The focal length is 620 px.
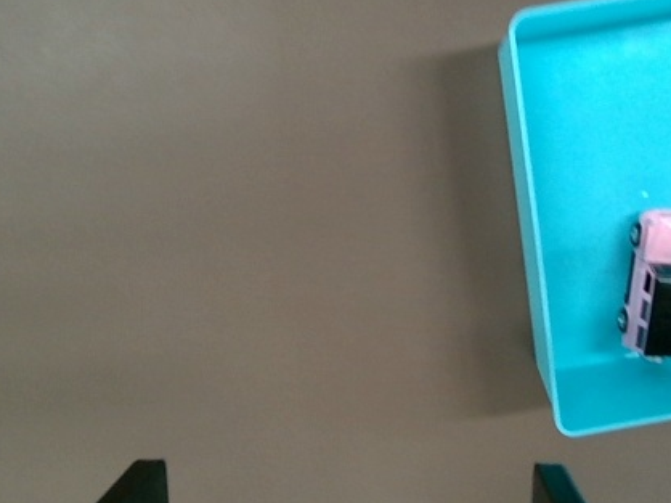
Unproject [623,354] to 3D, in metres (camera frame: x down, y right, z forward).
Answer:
(0.097, 0.270, 0.558)

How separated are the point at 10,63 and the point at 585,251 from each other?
1.730ft

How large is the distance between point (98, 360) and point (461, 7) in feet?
1.50

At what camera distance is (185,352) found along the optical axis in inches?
23.39

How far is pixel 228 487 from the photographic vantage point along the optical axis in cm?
61.7

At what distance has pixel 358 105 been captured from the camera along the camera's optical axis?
0.53m

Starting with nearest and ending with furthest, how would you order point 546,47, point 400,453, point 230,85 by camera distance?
point 546,47, point 230,85, point 400,453

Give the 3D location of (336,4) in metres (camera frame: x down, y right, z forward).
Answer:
(-0.206, 0.001, 0.519)

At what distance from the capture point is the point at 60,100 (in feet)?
1.84

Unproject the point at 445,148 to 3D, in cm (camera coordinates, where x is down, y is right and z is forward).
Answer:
(-8.9, 9.6, 53.3)

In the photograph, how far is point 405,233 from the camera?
551 millimetres

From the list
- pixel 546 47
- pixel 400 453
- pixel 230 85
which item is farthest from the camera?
pixel 400 453

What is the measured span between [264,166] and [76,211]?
0.17m

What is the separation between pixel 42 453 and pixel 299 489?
252 mm

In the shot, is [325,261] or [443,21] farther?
[325,261]

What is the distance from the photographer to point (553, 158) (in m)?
0.53

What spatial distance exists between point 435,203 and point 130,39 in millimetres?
295

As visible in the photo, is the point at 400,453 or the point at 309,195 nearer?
the point at 309,195

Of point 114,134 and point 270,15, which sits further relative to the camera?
point 114,134

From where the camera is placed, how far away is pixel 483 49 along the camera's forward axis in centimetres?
51.3

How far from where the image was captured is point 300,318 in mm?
576

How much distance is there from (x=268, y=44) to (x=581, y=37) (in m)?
0.26

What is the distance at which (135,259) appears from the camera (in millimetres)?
581
